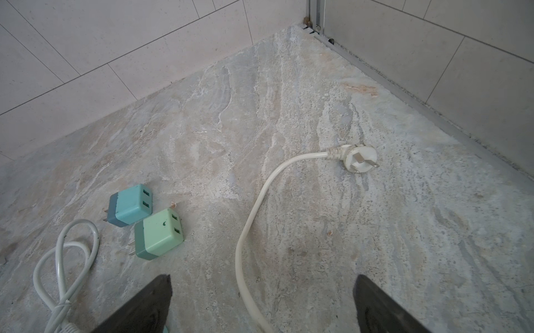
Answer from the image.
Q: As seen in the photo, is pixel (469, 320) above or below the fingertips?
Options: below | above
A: below
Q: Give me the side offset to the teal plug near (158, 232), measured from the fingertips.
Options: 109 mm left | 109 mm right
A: 109 mm left
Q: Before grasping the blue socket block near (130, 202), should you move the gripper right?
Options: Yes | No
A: No
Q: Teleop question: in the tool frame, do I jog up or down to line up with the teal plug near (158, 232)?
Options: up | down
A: down
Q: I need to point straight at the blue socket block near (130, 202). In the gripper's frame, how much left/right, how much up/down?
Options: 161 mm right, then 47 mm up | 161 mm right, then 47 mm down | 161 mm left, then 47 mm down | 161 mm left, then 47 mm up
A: 161 mm left, then 47 mm down
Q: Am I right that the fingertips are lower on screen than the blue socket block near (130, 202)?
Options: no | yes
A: yes
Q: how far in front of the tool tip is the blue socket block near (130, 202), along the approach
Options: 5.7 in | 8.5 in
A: 5.7 in
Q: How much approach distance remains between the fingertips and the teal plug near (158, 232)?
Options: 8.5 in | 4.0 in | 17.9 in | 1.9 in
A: 4.0 in
